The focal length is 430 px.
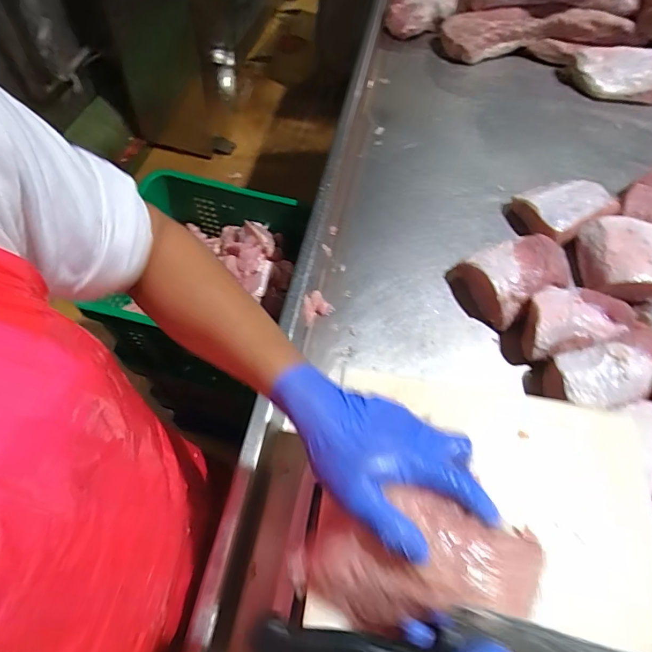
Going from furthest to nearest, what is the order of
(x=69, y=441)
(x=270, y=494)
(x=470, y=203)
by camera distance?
(x=470, y=203), (x=270, y=494), (x=69, y=441)

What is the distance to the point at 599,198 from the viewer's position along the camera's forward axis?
74.3 cm

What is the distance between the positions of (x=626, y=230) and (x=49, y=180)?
0.797 m

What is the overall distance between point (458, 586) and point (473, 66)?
3.680 ft

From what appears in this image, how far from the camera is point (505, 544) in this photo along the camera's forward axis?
1.011 ft

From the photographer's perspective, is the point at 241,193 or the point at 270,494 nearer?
the point at 270,494

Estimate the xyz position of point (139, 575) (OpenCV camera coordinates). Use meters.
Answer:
(-0.138, 0.184, 0.326)

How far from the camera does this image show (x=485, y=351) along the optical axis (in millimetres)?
644

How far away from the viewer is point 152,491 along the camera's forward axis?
34.6 cm

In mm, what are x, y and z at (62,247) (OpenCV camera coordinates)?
(-166, -50, 276)

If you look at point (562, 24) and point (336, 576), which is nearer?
point (336, 576)

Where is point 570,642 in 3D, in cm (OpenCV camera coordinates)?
(15.2, 19.6, 26.5)

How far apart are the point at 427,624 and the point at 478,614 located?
1.38 inches

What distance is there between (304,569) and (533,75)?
3.817 ft

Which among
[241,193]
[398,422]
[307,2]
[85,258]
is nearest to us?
[85,258]

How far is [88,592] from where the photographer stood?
10.12 inches

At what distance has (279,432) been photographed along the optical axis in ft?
1.933

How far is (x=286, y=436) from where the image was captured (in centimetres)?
58.6

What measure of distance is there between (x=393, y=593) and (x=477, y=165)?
0.803m

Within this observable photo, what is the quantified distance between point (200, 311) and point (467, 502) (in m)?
0.259

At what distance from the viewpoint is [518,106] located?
95.0cm

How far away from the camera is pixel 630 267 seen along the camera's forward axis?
67.7 centimetres
